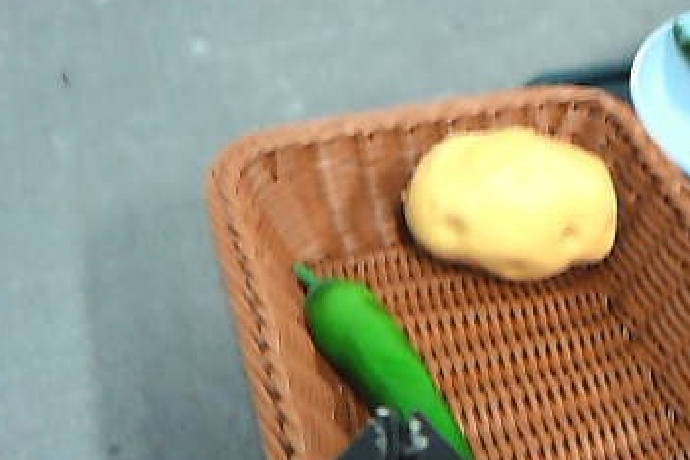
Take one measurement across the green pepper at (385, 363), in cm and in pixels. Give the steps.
Real size ≈ 2.7 cm
Opposite edges: (356, 390), (410, 343)
Size in the image = sqrt((410 - 356)^2 + (390 - 343)^2) = 72 px
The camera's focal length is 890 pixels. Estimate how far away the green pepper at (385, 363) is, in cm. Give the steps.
Distance from the camera = focal length * real size / size in the image = 890 * 2.7 / 72 = 33.4 cm
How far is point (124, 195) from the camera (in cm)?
44.6
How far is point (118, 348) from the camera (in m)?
0.385
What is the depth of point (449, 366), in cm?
37.1
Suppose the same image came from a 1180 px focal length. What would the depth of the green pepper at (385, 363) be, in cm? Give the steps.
Distance from the camera = focal length * real size / size in the image = 1180 * 2.7 / 72 = 44.2 cm
